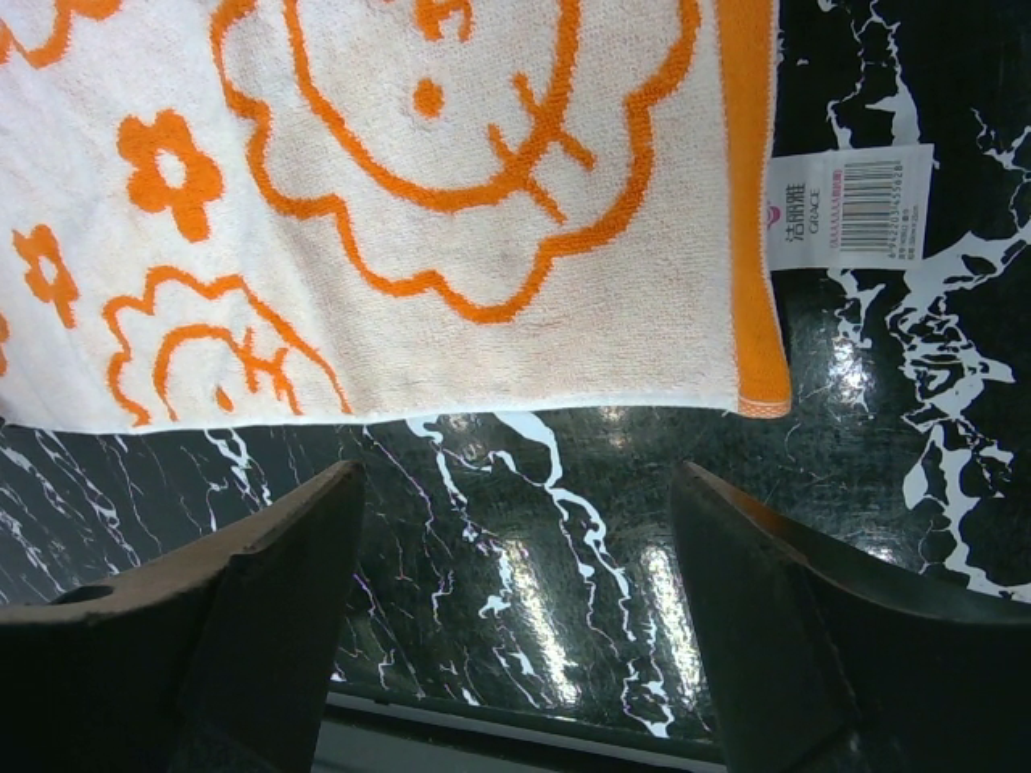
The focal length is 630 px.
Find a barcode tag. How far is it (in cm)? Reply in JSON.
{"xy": [843, 208], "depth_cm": 16.3}
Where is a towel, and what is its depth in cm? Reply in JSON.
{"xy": [284, 210], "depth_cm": 22.7}
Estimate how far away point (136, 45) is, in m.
0.221
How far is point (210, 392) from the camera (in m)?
0.297
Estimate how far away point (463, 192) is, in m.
0.200
